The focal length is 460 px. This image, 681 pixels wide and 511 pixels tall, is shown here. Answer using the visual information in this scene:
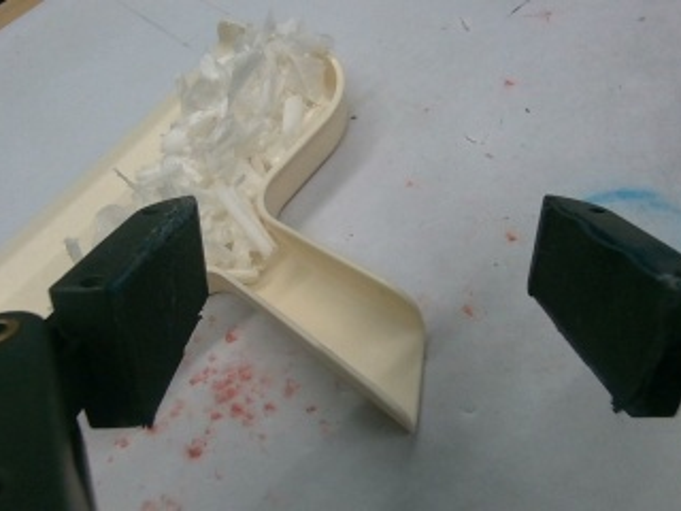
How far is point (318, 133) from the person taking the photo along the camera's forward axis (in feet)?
0.560

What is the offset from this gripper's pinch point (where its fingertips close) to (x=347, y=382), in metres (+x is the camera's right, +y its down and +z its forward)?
(-0.004, 0.042, 0.028)

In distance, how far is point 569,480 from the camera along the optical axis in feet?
0.371

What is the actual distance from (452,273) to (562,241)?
2.25 inches

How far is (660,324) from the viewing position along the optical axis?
7.1 centimetres

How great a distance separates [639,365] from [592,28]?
16.7 centimetres

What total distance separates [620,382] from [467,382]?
2.14 inches

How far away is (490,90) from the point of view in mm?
183

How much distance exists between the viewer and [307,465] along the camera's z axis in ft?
0.425

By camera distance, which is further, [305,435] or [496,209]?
[496,209]

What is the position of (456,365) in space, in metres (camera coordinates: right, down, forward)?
(0.034, 0.032, 0.134)

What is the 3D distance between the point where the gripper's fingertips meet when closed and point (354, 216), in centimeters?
6.2

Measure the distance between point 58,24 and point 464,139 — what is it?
28.5 cm

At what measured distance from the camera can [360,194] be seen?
173 mm

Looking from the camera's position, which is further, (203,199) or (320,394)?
(203,199)

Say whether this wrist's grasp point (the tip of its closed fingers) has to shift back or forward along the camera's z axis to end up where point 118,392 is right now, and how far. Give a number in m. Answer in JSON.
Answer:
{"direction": "back", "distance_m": 0.032}

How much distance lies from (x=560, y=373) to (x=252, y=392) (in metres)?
0.090

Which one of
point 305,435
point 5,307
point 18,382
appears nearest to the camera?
point 18,382

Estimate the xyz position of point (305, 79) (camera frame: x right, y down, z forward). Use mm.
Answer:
(-14, -69, 180)

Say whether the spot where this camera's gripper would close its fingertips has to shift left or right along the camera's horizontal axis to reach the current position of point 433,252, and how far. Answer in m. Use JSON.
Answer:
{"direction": "right", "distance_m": 0.025}

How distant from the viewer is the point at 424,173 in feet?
0.560

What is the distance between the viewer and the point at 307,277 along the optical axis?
6.28 inches

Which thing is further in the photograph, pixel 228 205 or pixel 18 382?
pixel 228 205

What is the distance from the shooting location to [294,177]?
0.173 metres

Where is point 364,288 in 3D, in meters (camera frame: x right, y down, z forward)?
(0.008, 0.010, 0.145)

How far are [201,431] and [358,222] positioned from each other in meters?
0.086

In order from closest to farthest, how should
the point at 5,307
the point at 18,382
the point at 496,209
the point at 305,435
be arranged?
the point at 18,382 → the point at 305,435 → the point at 496,209 → the point at 5,307
